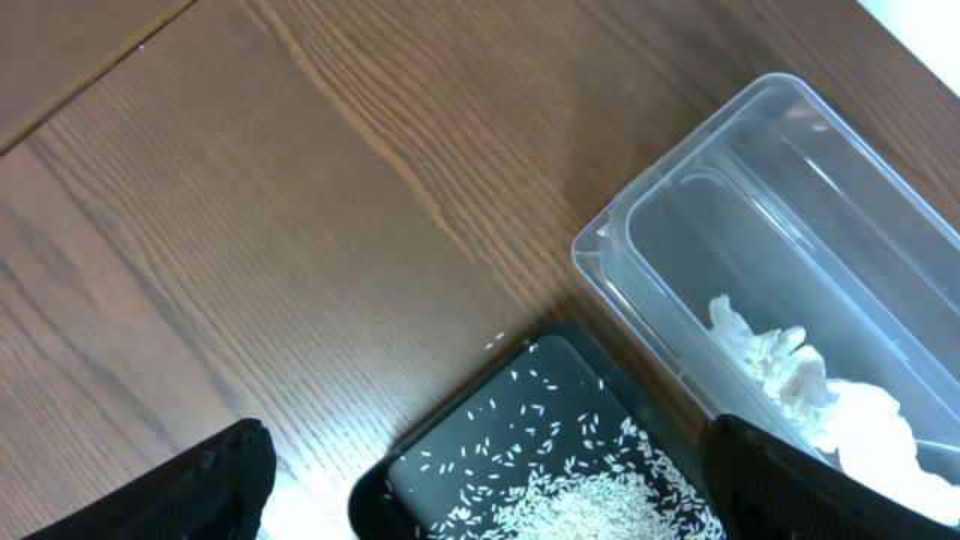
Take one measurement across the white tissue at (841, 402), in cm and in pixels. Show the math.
Physical span ≈ 4.9 cm
Edges: (810, 441), (859, 382)
Span in pixels = √((859 - 810)² + (441 - 382)²) = 77 px
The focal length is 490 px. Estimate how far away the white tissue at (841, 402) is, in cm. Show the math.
Depth = focal length × physical span / span in pixels = 490 × 4.9 / 77 = 31.2 cm
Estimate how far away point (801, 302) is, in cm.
34.8
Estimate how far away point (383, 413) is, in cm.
34.2
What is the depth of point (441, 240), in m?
0.357
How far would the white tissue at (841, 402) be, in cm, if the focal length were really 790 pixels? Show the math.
Depth = focal length × physical span / span in pixels = 790 × 4.9 / 77 = 50.3 cm
